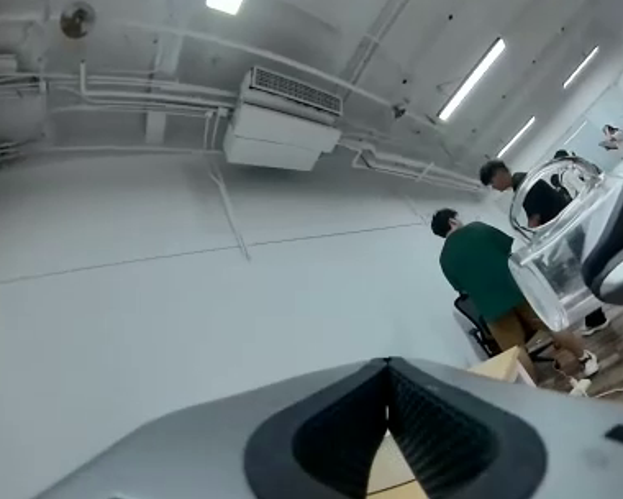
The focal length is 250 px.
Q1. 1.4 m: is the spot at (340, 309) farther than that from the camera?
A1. yep

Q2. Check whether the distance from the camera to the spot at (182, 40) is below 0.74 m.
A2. nope

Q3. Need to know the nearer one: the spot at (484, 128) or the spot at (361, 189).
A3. It's the spot at (361, 189).

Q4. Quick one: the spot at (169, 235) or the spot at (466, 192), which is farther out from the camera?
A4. The spot at (466, 192) sits farther back.

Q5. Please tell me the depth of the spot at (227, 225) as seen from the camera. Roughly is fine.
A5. 1.9 m or so.

